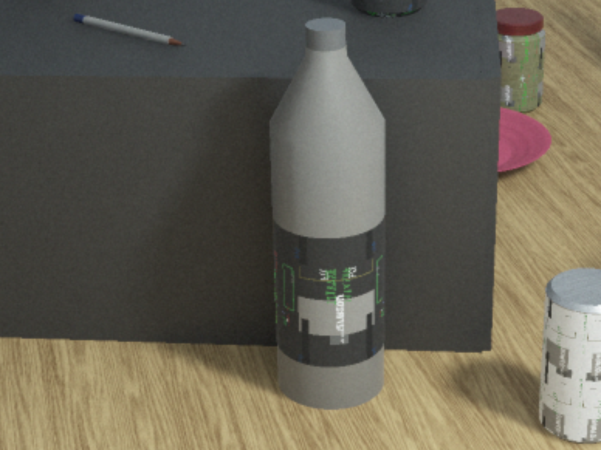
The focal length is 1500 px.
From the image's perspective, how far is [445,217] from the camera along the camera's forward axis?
4.032 ft

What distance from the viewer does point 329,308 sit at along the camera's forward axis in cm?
116.9

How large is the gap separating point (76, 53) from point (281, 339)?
29.5cm

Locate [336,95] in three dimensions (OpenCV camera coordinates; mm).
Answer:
(27, -96, 1108)

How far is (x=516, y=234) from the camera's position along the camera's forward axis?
4.851 ft

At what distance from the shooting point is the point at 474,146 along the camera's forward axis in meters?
1.198

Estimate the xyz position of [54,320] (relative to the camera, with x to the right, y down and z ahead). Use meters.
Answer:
(-0.215, 0.084, 1.309)

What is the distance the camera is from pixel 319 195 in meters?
1.125

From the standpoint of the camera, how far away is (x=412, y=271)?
125.4cm

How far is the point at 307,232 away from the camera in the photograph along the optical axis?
1.143 metres

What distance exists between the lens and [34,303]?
1.303 m

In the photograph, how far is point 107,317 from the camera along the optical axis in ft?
4.272

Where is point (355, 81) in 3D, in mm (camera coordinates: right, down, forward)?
(41, -107, 1119)
